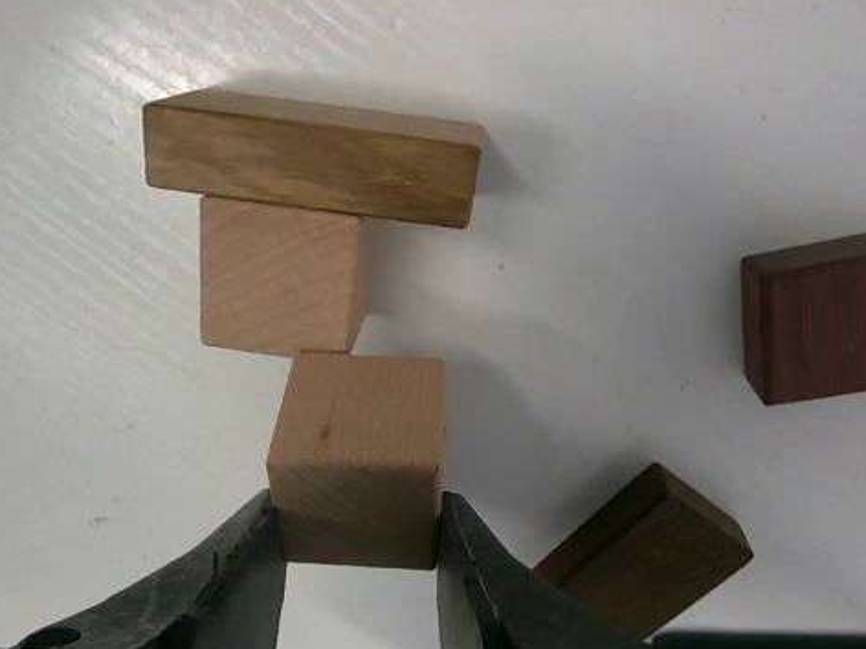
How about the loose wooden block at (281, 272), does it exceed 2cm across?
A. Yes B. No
A
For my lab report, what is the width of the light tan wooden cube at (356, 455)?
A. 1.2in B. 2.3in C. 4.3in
A
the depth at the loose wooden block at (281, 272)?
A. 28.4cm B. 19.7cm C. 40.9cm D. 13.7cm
D
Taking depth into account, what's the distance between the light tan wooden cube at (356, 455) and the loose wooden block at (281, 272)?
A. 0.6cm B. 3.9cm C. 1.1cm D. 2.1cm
B
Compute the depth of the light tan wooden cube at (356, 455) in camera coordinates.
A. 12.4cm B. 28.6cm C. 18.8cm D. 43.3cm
A
